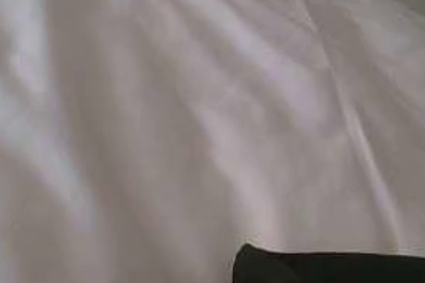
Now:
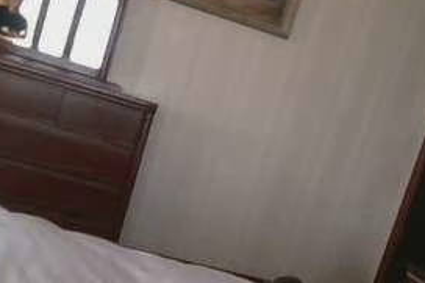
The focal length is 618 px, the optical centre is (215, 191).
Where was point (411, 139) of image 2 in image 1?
out of view
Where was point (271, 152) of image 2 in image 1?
out of view
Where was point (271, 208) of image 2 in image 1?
out of view
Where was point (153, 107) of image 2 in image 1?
out of view
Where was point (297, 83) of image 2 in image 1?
out of view
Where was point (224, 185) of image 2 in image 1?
out of view
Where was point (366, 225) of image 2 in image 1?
out of view
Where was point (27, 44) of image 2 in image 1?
out of view
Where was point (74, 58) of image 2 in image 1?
out of view
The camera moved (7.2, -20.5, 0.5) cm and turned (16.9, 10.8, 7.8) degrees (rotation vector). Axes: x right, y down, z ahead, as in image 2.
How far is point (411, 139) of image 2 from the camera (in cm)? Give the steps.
Same point in image 1: out of view, so can't triangulate
Depth ≈ 354.6 cm
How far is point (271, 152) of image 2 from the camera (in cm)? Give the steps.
Same point in image 1: out of view, so can't triangulate
Depth ≈ 339.5 cm
